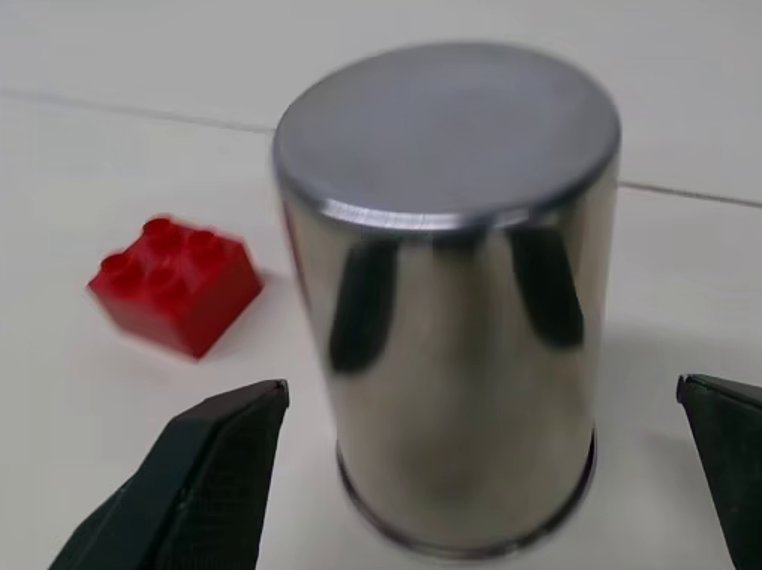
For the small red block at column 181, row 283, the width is 4 cm.
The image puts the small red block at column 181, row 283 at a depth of 17 cm.
